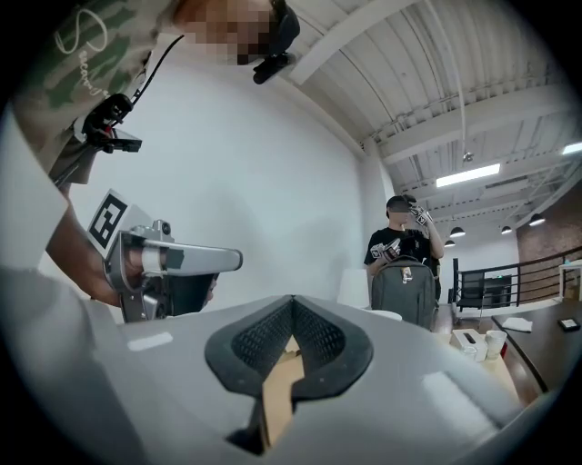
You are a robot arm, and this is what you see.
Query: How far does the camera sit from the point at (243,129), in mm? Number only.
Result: 703
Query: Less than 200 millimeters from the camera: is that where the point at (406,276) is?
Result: no
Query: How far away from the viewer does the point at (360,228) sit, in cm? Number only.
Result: 137.3
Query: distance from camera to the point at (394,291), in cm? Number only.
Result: 52.4
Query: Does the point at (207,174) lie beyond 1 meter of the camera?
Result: no
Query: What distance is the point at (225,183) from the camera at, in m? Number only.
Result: 0.611
